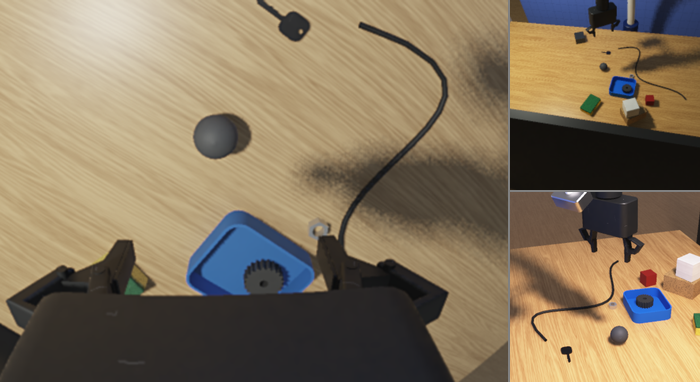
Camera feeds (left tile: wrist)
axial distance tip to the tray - 21 cm.
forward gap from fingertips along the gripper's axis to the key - 20 cm.
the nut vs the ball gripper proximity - The ball.
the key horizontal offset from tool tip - Right: 5 cm.
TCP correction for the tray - Right: 1 cm, down: 15 cm.
